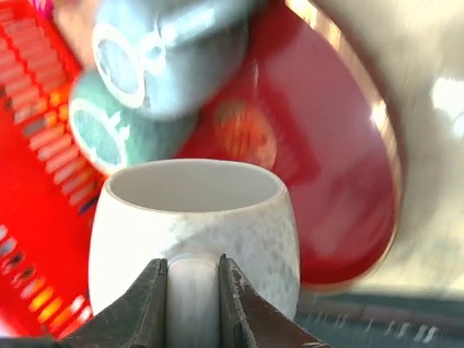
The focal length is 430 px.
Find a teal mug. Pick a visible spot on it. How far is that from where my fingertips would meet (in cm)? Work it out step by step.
Where the fingertips would meet: at (193, 268), depth ≈ 14.9 cm
Teal mug: at (115, 136), depth ≈ 35.1 cm
Forward = object depth - fingertip depth = 35.1 - 14.9 = 20.2 cm
Right of the fingertips ≈ -6.6 cm
Down from the fingertips ≈ -8.4 cm
Distance = √(forward² + right² + down²) = √(20.2² + (-6.6)² + (-8.4)²) = 22.9 cm
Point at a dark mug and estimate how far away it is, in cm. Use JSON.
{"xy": [171, 26], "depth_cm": 24.4}
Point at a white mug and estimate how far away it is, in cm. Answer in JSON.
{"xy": [190, 199], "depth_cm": 20.7}
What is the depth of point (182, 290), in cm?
11.7
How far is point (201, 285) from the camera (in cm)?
11.9
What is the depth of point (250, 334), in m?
0.082
